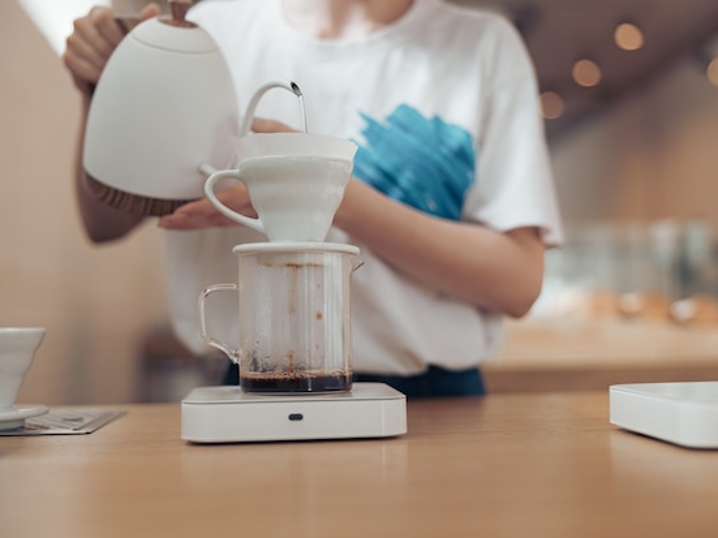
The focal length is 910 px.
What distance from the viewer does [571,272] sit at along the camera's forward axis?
4.44 metres

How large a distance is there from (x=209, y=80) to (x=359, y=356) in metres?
0.38

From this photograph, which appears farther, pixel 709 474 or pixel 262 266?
pixel 262 266

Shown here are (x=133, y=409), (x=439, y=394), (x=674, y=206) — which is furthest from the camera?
(x=674, y=206)

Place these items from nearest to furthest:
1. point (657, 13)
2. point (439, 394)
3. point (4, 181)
point (439, 394), point (4, 181), point (657, 13)

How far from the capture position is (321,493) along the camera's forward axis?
471 millimetres

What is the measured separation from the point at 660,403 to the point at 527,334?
2649 mm

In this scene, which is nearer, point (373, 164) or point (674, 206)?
point (373, 164)

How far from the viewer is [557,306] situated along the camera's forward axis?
422 cm

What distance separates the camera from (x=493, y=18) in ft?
3.79

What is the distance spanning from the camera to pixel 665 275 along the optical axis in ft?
14.4

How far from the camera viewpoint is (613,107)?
682cm

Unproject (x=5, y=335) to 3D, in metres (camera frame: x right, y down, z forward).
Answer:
(-0.28, 0.05, 0.72)

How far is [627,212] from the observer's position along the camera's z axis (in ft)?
23.2

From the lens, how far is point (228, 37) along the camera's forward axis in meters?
1.13

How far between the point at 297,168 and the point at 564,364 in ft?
5.82

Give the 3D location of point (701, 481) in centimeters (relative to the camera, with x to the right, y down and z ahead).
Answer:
(18, 11, 48)

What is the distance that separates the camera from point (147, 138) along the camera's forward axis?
0.81 metres

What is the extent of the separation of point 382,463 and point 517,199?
57 cm

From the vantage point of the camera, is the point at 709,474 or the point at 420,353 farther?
the point at 420,353

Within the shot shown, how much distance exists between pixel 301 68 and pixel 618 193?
6.48 metres

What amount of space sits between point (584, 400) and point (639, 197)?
6246mm

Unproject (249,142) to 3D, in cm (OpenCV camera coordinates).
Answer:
(-8, -9, 66)
